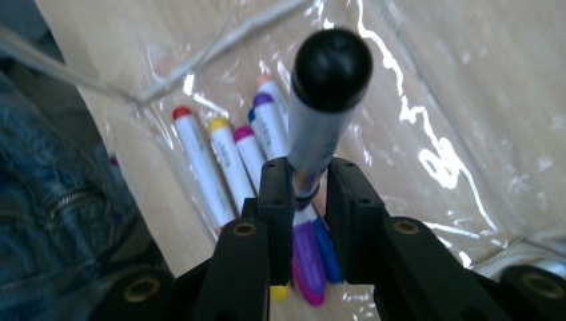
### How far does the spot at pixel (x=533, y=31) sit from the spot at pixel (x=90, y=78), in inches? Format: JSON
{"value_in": 13}

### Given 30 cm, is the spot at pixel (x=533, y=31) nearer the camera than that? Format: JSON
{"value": true}

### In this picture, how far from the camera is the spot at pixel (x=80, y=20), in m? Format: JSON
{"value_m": 0.23}

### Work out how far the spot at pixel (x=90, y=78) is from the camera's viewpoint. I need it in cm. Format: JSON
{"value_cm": 22}

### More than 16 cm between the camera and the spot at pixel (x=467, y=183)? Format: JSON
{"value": true}

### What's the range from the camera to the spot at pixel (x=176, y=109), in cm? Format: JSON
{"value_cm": 21}

